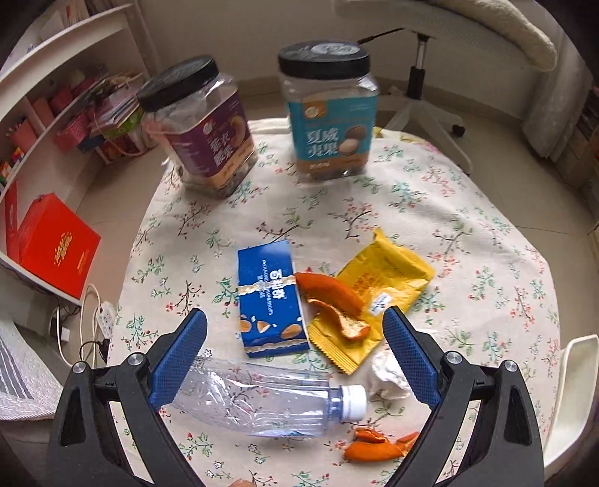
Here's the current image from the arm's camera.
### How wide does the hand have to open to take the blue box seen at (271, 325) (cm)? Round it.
Roughly 5 centimetres.

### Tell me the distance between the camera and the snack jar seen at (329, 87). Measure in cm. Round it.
Around 17 centimetres.

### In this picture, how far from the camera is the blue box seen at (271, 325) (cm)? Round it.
19 centimetres.

